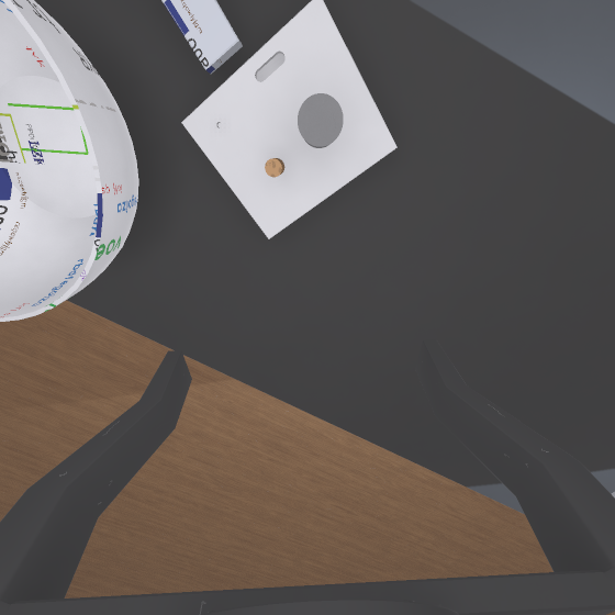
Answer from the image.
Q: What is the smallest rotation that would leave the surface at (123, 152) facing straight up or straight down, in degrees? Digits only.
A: 80
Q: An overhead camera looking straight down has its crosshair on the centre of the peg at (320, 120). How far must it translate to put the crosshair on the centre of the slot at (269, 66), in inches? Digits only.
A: 1.9
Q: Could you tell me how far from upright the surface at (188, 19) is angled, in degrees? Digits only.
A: 90
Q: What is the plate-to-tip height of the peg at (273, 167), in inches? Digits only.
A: 0.8
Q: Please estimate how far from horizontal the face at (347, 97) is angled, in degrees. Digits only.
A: 0
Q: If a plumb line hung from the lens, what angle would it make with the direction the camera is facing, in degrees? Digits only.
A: 26
